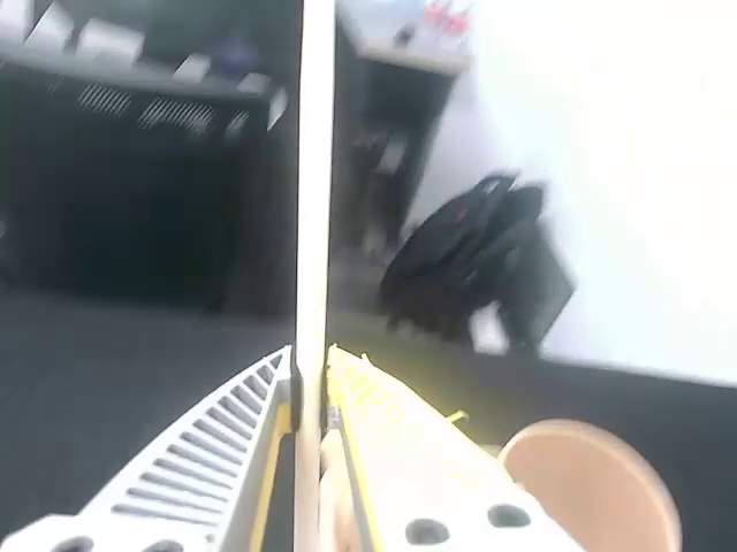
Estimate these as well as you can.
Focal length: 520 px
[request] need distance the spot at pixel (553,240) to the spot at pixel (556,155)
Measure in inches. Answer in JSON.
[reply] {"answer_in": 8.3}
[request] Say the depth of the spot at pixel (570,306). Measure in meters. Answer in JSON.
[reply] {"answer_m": 1.162}
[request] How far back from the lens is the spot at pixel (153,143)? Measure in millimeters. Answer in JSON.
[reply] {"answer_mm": 605}
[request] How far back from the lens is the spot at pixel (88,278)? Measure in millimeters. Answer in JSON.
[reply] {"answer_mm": 765}
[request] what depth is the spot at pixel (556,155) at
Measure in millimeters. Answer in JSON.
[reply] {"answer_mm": 1269}
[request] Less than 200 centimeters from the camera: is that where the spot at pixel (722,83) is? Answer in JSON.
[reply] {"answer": true}
